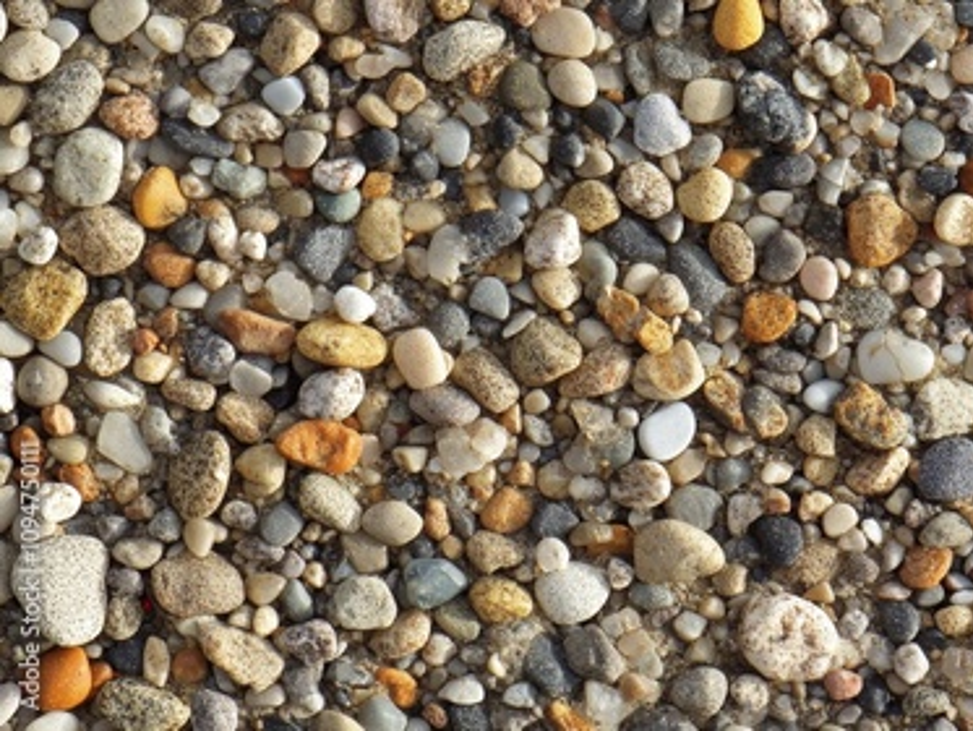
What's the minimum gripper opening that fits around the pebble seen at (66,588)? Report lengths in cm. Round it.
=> ~2 centimetres
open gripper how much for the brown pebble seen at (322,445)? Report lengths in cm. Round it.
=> ~1 centimetre
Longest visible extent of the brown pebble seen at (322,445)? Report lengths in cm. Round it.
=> ~2 centimetres
